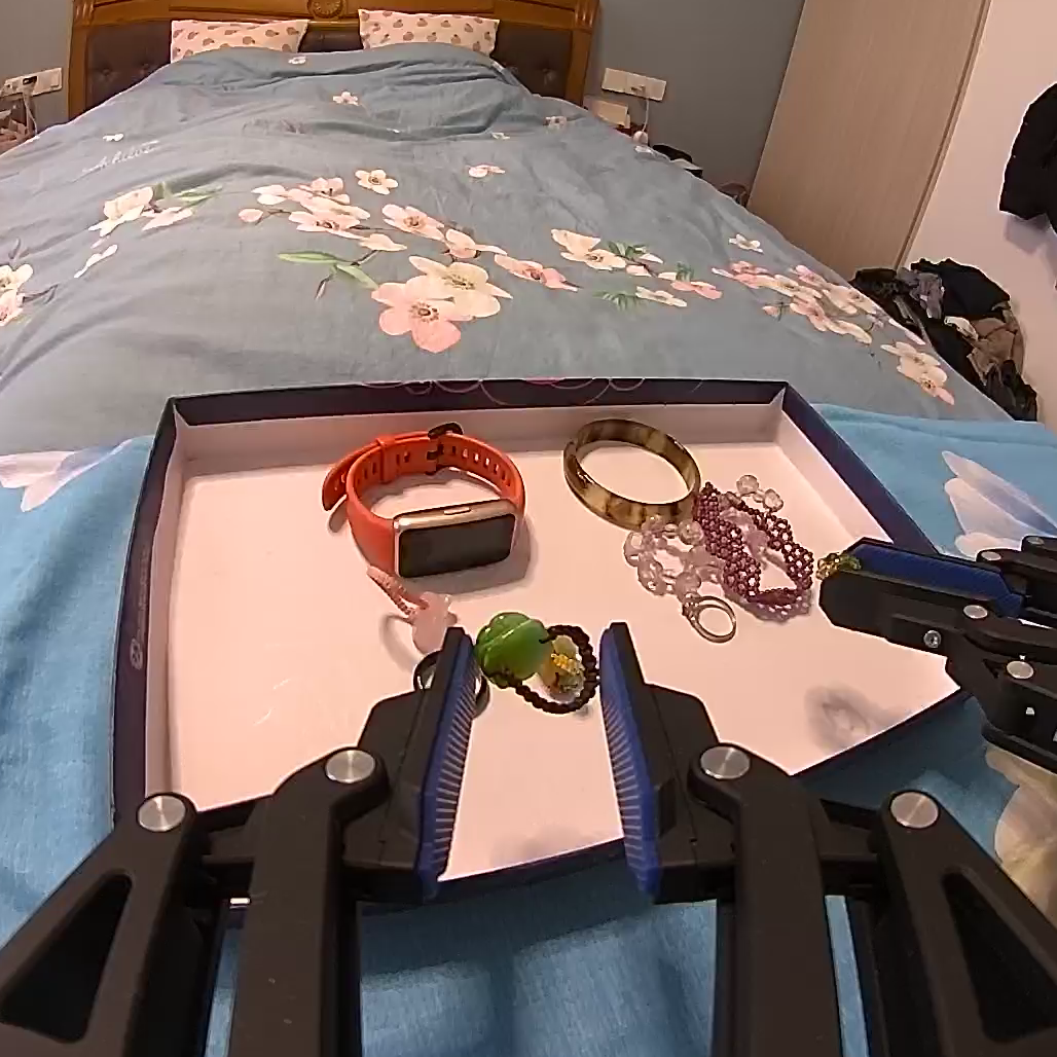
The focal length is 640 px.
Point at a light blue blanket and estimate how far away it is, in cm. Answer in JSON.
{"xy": [552, 1020], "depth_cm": 11.4}
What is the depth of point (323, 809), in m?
0.065
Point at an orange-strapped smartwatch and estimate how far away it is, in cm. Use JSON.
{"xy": [449, 538], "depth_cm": 20.8}
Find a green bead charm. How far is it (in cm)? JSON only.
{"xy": [512, 645], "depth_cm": 12.2}
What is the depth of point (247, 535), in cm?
21.3
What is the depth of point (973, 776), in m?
0.182
